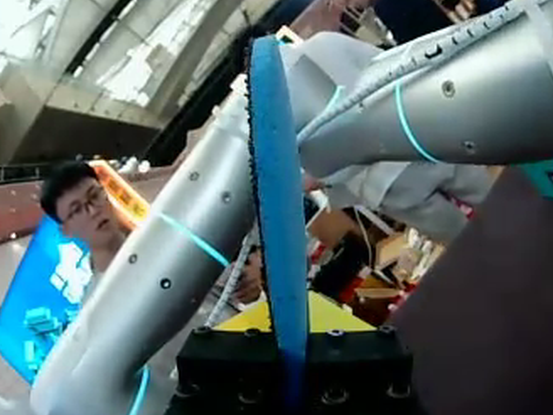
[request] depth check: the point at (181, 83) beyond the point at (63, 134)?
[reply] Yes
[request] How far back from the lens is the point at (4, 98)?
[reply] 3.85m
[request] How far back from the lens is the point at (536, 319)?
[reply] 0.46m
[request] the camera and the point at (385, 181) less than 0.6m apart?
[reply] No
[request] distance camera the point at (422, 397)
[reply] 0.58m
[request] What is the depth value of the point at (34, 312)?
[reply] 1.28m
[request] Please give distance of the point at (536, 319) from the point at (181, 83).
[reply] 7.03m
